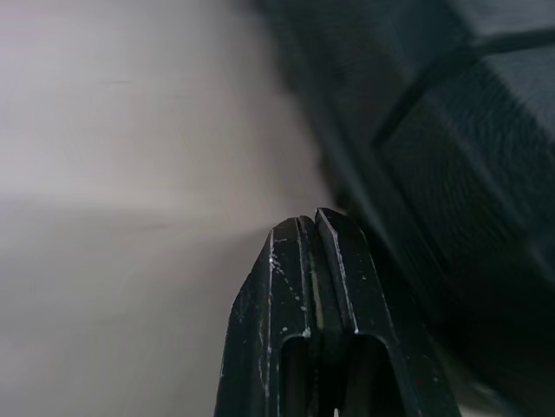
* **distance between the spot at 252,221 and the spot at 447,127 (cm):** 6
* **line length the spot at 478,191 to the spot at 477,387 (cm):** 4
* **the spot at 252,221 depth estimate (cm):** 10
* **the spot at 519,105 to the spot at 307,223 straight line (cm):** 5
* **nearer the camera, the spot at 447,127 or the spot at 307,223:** spot at 447,127
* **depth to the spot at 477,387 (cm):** 7
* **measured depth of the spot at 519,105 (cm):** 5
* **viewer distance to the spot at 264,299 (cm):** 6
